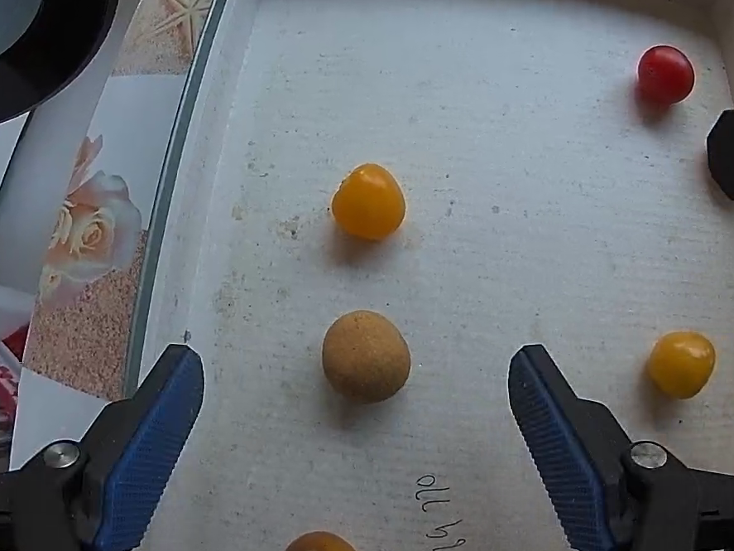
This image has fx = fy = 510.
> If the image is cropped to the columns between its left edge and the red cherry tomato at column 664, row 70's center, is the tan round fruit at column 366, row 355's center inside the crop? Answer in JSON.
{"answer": "yes"}
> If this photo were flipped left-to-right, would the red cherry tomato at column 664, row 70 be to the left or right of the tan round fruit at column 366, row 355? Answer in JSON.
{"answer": "left"}
